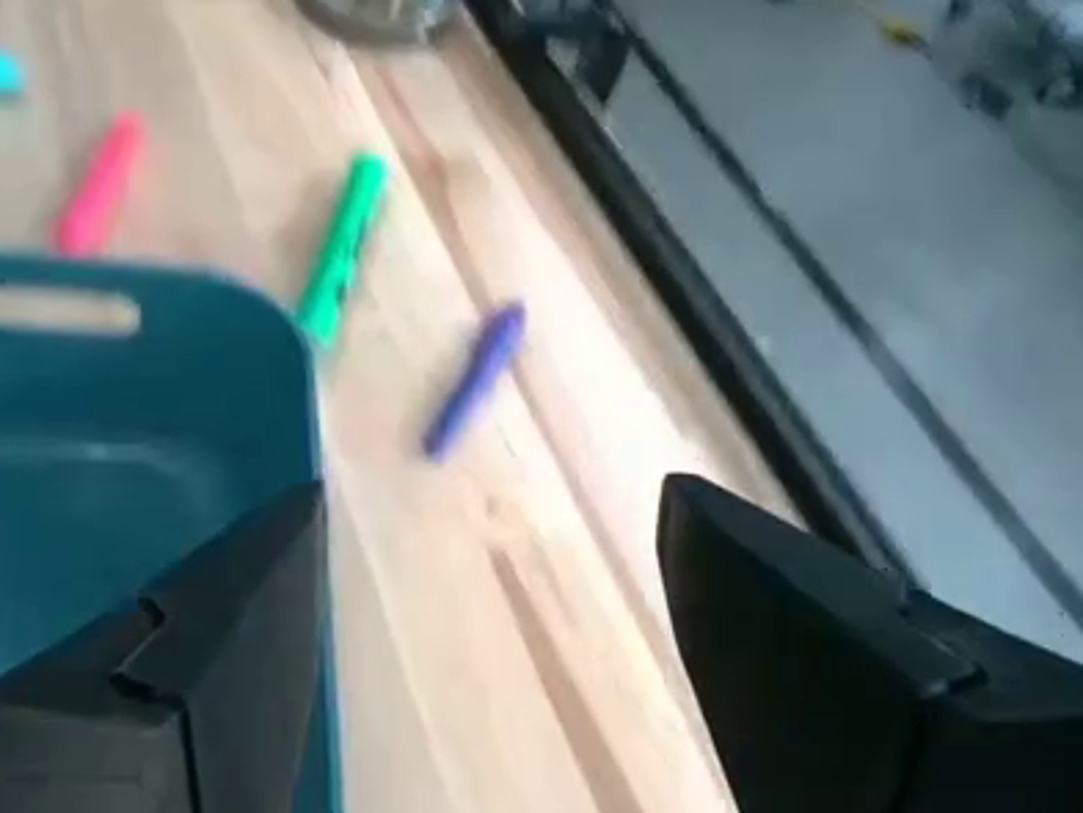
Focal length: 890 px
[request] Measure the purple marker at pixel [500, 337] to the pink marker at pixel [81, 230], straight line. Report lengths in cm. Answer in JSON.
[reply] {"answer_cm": 18}
